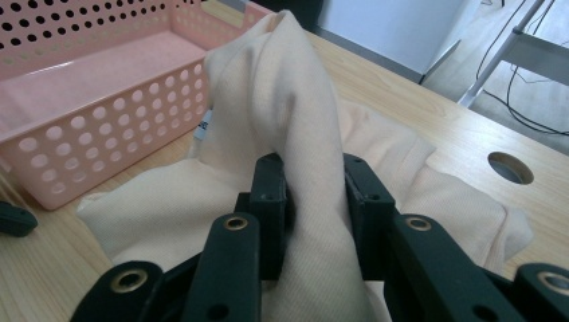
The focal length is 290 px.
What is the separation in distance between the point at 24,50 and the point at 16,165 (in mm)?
210

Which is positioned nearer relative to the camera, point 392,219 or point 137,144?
point 392,219

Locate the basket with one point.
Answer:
(86, 101)

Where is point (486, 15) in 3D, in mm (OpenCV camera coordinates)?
(1893, -1358, 2704)

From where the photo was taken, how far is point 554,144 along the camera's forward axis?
56.99 inches

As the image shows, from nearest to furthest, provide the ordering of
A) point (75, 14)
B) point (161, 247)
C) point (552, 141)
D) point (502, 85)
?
point (161, 247) → point (75, 14) → point (552, 141) → point (502, 85)

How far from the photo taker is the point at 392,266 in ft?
0.23

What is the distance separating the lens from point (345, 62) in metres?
0.45

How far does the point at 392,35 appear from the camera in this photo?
159.8cm

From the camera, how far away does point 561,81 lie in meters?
1.39

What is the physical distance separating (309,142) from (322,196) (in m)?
0.02

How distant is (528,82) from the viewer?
1862mm

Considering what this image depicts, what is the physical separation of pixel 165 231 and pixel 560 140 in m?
2.00

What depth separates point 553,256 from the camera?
0.26 m

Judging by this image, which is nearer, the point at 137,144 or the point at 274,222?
the point at 274,222

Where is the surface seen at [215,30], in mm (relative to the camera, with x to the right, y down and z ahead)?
(-91, -174, 387)

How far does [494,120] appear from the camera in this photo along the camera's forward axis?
1.52 meters

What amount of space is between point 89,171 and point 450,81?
1.92 metres
